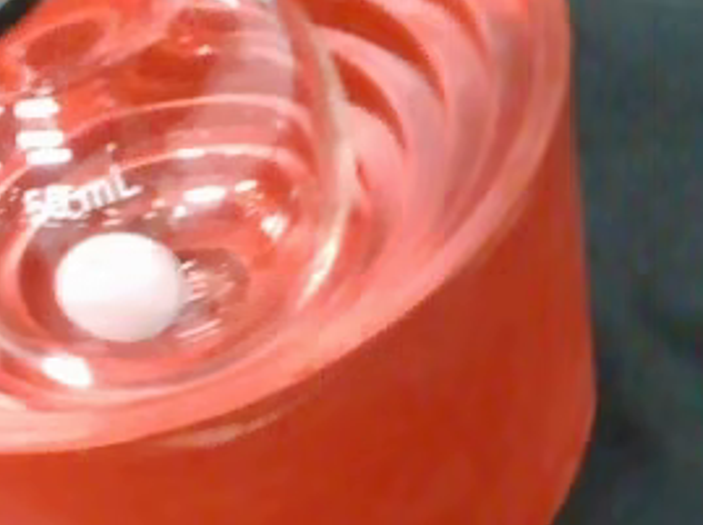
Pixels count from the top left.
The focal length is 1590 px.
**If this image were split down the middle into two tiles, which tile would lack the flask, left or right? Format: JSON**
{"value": "right"}

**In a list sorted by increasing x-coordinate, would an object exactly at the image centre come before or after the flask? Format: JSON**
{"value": "after"}

